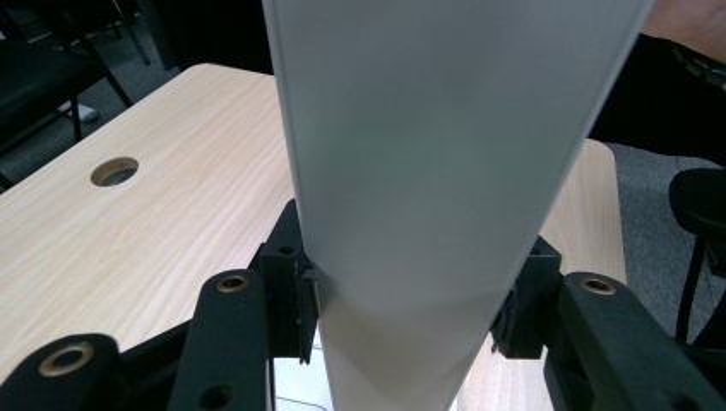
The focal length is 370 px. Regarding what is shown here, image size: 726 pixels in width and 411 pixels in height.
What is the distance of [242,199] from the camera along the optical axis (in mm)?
381

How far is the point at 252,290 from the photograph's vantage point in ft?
0.230

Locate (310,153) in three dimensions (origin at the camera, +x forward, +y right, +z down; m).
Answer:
(0.062, -0.008, -0.009)

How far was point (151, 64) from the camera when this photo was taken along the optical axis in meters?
1.859

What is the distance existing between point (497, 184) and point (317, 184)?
30 millimetres

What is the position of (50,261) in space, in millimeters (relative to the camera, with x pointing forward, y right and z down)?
(331, -279, 51)

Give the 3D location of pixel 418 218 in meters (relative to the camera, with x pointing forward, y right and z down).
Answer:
(0.067, 0.010, 0.002)

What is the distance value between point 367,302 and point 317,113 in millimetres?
45

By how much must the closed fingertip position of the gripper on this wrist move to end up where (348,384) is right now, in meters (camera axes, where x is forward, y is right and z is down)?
(0.001, -0.015, 0.049)

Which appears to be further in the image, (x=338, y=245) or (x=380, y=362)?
(x=380, y=362)

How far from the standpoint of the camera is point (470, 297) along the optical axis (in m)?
0.079

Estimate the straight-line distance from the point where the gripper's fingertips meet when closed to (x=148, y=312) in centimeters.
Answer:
27.0

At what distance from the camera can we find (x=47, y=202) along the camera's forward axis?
1.250 feet

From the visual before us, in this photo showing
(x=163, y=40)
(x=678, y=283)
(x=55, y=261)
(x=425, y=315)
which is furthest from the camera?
(x=163, y=40)

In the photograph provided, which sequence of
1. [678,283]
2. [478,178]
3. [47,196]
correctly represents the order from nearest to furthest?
[478,178] < [47,196] < [678,283]

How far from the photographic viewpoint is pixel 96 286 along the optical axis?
312 mm

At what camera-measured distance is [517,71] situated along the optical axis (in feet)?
0.159

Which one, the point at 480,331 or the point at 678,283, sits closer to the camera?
the point at 480,331

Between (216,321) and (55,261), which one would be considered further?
(55,261)

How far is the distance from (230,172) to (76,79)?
91.4cm

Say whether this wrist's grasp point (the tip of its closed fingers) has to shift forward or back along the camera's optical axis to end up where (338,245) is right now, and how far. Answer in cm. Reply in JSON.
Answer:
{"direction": "back", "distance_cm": 3.8}

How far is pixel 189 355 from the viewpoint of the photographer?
54 millimetres

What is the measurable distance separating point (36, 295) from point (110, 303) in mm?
67

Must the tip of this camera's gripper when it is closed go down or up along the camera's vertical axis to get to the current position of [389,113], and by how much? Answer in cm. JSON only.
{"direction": "up", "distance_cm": 2.0}

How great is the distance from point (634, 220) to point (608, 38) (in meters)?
1.468

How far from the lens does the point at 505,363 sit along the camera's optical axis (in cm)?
26.5

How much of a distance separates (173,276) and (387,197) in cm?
30.9
